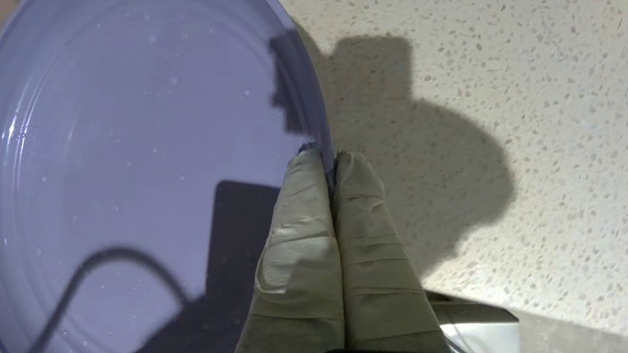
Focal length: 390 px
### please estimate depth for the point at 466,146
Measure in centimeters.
25.1 cm or so.

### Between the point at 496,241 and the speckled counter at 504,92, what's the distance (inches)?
About 3.7 in.

